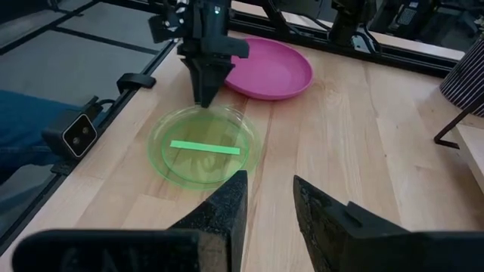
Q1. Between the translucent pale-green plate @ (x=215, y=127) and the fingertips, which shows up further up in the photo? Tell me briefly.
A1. In the photo, the translucent pale-green plate @ (x=215, y=127) appears further up.

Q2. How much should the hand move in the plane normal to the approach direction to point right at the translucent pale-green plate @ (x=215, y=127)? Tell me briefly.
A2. Move 52 millimeters to the left and 62 millimeters down.

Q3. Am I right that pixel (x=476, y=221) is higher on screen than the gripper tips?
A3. No.

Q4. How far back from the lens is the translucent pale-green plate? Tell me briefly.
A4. I'd say 375 millimeters.

